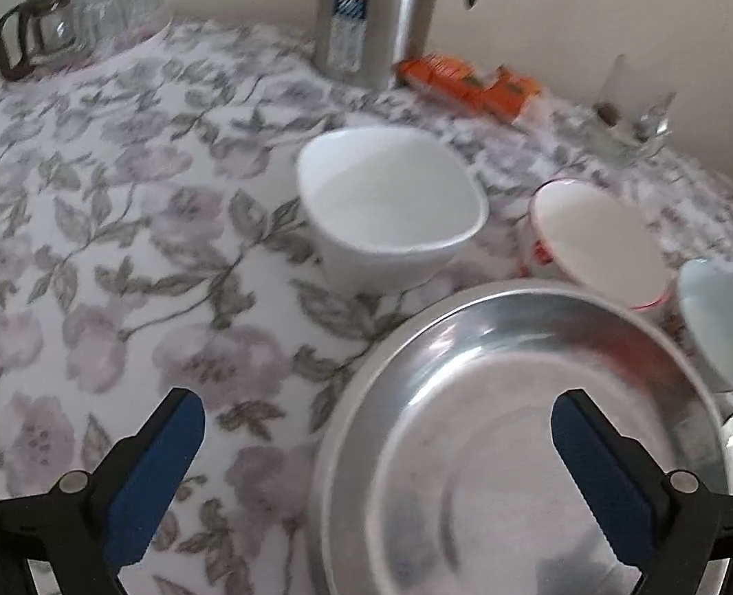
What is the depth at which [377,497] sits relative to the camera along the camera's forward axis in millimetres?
174

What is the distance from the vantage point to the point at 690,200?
1.328 feet

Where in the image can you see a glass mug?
(631, 110)

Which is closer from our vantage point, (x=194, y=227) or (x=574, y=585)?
(x=574, y=585)

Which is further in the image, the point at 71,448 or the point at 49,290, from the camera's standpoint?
the point at 49,290

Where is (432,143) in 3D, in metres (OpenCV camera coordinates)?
(0.045, -0.105, 0.273)

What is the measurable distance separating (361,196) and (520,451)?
21.0 cm

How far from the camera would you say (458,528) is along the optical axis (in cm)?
17.3

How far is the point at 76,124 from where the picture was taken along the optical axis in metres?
0.333

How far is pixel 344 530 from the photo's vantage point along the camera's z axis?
15.4 centimetres

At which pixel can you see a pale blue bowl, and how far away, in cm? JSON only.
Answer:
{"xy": [720, 322], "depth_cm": 26.5}

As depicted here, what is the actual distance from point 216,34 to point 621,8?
1.810ft

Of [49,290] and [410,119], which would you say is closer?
[49,290]

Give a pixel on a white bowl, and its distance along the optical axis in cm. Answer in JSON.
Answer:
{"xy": [391, 207], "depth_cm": 31.5}

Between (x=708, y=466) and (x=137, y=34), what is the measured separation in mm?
715

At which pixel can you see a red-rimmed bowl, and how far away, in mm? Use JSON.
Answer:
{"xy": [596, 240], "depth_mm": 294}

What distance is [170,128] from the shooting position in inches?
13.37

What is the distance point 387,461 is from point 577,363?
0.405ft

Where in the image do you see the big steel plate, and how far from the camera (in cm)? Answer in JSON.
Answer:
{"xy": [514, 488], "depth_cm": 18.6}

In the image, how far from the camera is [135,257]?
0.261m

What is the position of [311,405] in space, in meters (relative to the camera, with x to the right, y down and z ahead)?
(-0.030, 0.059, 0.226)

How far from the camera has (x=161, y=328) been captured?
0.777 ft
